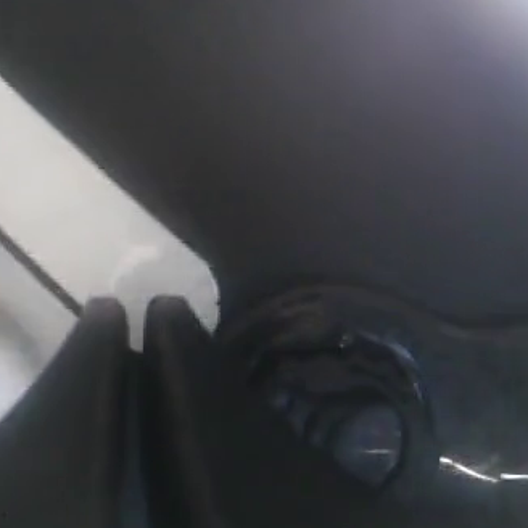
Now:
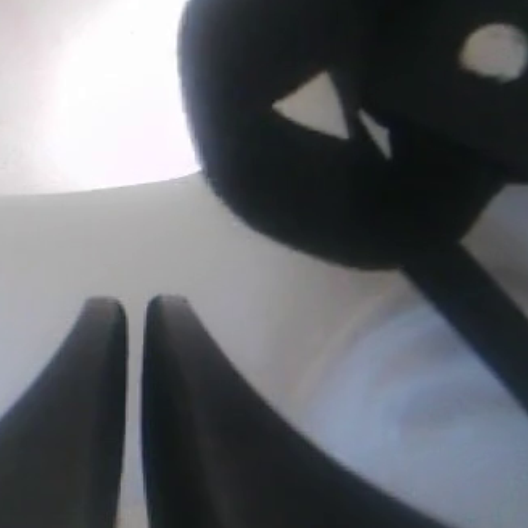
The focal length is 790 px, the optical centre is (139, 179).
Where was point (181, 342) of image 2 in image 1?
on the gripper
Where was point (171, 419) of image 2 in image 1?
on the gripper
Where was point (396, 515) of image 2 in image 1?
on the gripper
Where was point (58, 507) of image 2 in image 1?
on the gripper
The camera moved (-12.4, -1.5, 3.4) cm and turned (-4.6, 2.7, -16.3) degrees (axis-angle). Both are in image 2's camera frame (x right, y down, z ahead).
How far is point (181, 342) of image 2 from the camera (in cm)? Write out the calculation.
Match in image 1: it moves with the camera, so can't triangulate
Depth by eye ≈ 10.0 cm
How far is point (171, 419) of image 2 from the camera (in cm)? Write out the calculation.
Match in image 1: it moves with the camera, so can't triangulate
Depth by eye ≈ 8.4 cm
